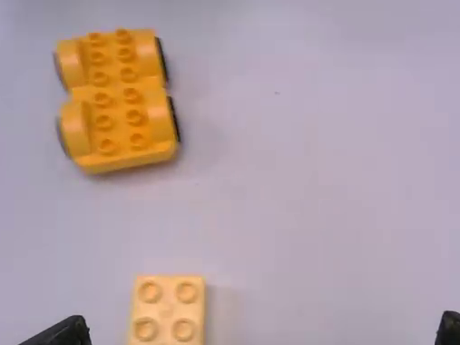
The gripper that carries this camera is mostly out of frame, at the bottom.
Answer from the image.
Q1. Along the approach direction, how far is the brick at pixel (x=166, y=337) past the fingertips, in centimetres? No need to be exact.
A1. Approximately 4 centimetres

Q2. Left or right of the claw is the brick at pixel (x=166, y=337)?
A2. Left

